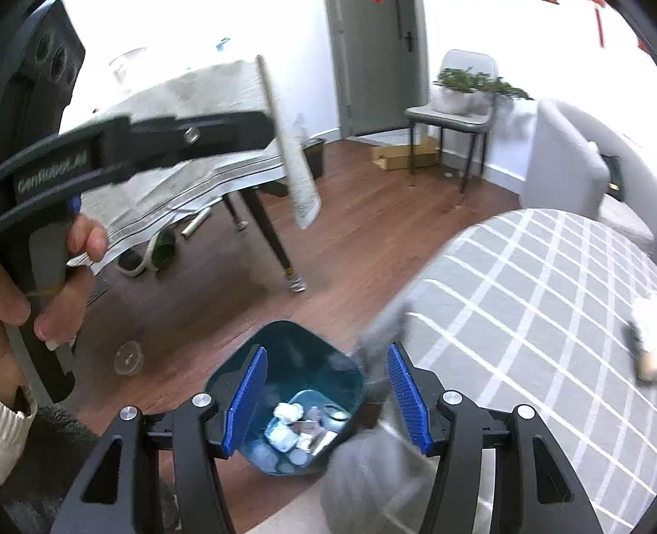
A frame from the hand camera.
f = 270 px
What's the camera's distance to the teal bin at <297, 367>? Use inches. The camera is 22.7 in from the teal bin at <297, 367>.
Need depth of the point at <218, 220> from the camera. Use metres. 1.338 m.
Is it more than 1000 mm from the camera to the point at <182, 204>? No.
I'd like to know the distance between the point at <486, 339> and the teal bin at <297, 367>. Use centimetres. It's about 50.6 cm.
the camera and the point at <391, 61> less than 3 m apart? Yes.
